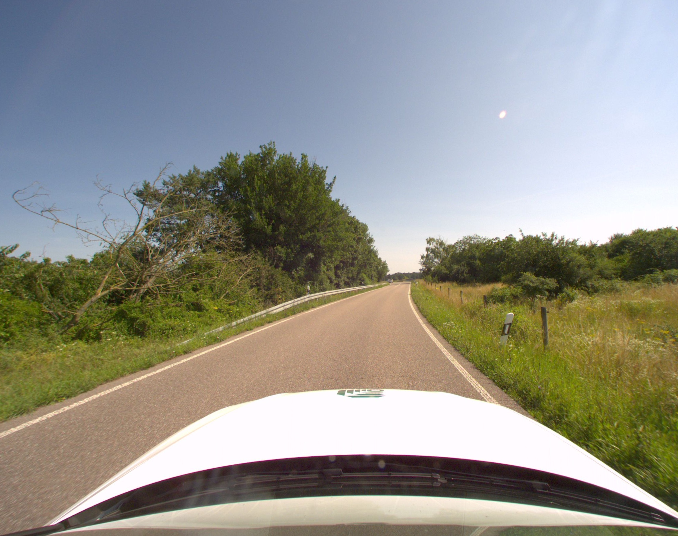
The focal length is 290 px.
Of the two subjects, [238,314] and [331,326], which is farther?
[238,314]

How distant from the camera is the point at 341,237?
23.5 metres

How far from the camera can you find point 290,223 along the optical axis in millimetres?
24003

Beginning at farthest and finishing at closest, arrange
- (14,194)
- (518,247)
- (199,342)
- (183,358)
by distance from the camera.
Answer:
(518,247)
(14,194)
(199,342)
(183,358)

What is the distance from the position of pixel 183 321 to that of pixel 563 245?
24.7m

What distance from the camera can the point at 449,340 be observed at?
22.5 ft

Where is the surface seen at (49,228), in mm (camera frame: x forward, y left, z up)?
(7936, 7438, 988)

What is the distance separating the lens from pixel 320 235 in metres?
21.1

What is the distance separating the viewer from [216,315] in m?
11.3

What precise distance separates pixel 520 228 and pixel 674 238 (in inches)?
818

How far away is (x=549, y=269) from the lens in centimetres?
2154

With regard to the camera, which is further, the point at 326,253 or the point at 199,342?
the point at 326,253

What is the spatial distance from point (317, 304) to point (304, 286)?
198 inches

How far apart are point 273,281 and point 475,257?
5975cm

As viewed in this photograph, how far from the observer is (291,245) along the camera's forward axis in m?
21.1

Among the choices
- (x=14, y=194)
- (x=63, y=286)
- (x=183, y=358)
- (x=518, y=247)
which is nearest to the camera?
(x=183, y=358)

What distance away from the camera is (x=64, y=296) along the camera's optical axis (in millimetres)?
11221

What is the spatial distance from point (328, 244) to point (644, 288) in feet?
78.4

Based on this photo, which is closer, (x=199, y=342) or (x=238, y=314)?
(x=199, y=342)

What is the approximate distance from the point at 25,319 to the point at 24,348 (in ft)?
6.67

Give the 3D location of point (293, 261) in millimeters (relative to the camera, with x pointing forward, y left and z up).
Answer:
(21400, 3307, 412)

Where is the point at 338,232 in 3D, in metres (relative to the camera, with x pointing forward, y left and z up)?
(23.91, 0.03, 2.89)

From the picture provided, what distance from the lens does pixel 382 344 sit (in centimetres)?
677
